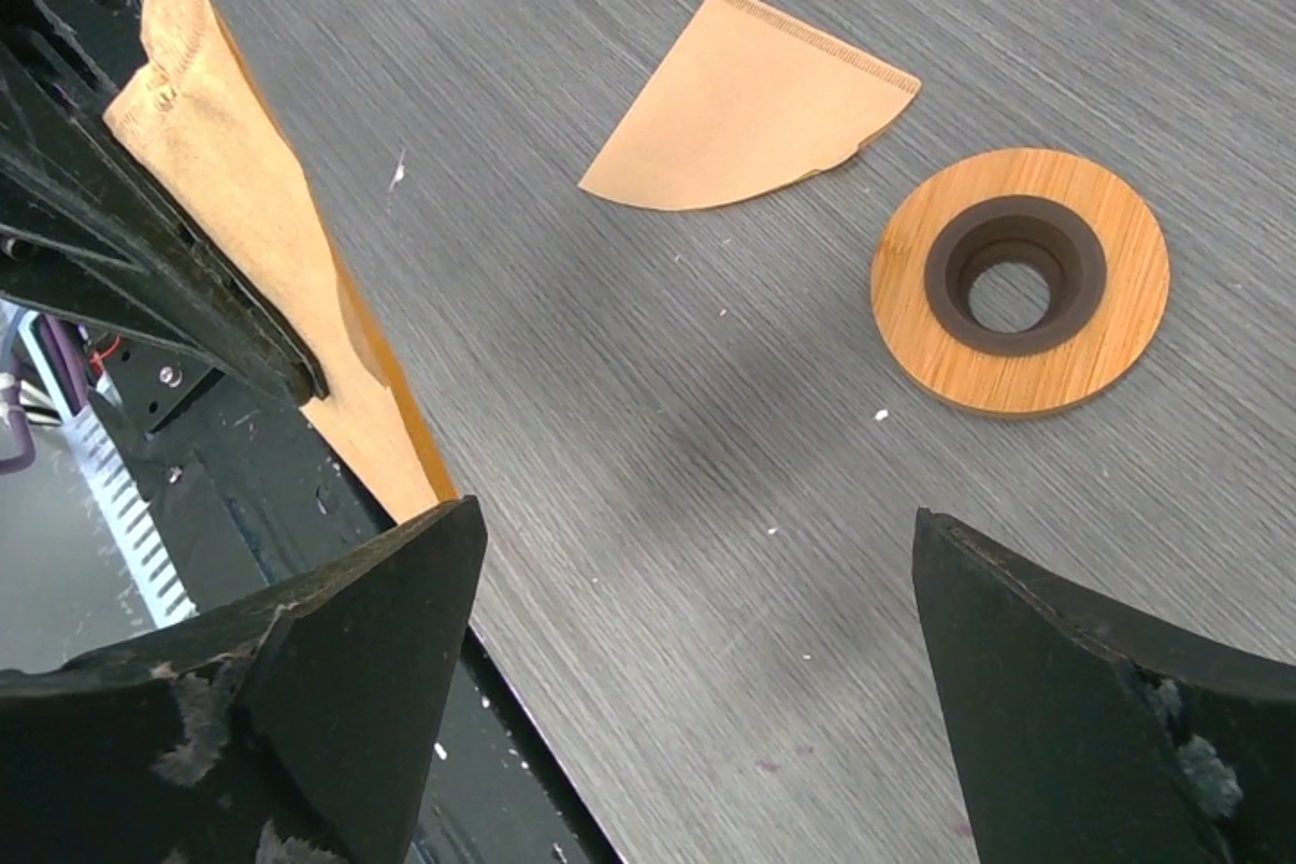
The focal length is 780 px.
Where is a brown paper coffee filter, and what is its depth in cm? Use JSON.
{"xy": [764, 99], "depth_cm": 34.4}
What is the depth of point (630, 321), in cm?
34.5
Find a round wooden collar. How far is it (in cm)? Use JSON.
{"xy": [1035, 207], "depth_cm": 27.7}
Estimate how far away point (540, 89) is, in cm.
38.5
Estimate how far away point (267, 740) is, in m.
0.078
